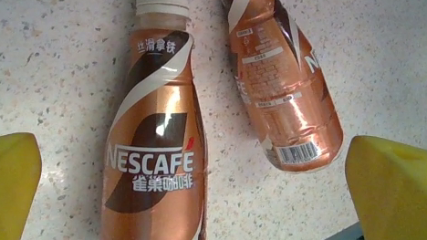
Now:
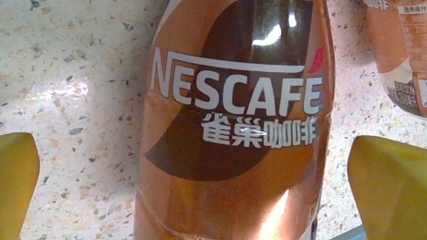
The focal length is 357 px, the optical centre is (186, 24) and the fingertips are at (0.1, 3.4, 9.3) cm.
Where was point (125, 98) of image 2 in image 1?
[92, 173]
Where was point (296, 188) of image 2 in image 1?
[184, 212]
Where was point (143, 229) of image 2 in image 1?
out of view
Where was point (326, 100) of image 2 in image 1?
[198, 164]
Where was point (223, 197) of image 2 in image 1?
[145, 221]
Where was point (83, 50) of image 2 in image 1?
[66, 145]
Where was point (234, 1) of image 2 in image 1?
[146, 116]
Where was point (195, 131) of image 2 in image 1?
[129, 186]
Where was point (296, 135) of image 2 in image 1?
[180, 183]
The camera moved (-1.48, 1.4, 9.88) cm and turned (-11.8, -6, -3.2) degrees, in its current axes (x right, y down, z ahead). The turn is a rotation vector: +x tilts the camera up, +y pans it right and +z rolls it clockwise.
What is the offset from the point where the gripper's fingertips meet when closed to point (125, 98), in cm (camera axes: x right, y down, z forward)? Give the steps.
Same point in image 1: (92, 173)
Lens distortion: small, but there's too little parallax to triangulate reliably
Depth ≈ 12.9 cm
Right of the camera = (x - centre x) · depth / focal length = (125 - 186) · 12.9 / 357 = -2.2 cm
Down from the camera = (y - centre y) · depth / focal length = (98 - 24) · 12.9 / 357 = 2.7 cm
From the fingertips = (right, down, depth) - fingertips = (-2.2, 2.7, 12.9) - (0.1, 3.4, 9.3) = (-2.3, -0.7, 3.6) cm
Is that point where the fingertips would close? no
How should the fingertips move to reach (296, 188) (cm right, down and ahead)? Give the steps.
Same point in image 1: (184, 212)
Lens distortion: small
Corrected for the turn = (184, 212) rotated by (11.8, 6, 3.2) degrees = (213, 127)
Parallax in x = 213 - 296 = -83 px
Pixels from centre = 213 - 186 = 27 px
Depth = (focal length · move right - pixels from centre · move ahead) / parallax = (357 · (-1.48) - 27 · 9.88) / (-83) = (-528.36 - 266.76) / (-83) = -795.12 / (-83) = 9.6 cm
Right of the camera = (x - centre x) · depth / focal length = (296 - 186) · 9.6 / 357 = 3.0 cm
Down from the camera = (y - centre y) · depth / focal length = (188 - 24) · 9.6 / 357 = 4.4 cm
From the fingertips = (right, down, depth) - fingertips = (3.0, 4.4, 9.6) - (0.1, 3.4, 9.3) = (2.9, 1.0, 0.3) cm
Is that point where the fingertips would close? maybe
